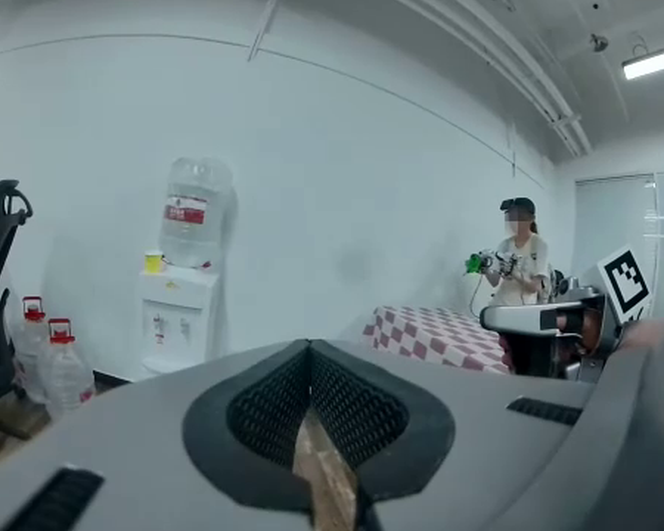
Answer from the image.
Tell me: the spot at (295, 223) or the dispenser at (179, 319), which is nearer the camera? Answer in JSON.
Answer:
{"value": "dispenser at (179, 319)"}
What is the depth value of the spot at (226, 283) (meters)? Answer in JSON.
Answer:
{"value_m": 1.055}
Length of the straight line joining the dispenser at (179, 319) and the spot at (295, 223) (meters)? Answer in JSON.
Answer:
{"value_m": 0.711}
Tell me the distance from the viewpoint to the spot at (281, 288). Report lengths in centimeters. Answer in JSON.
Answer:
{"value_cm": 115.5}
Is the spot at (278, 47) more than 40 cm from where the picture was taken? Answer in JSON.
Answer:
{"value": true}
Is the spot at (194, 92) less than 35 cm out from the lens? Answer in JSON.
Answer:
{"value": false}
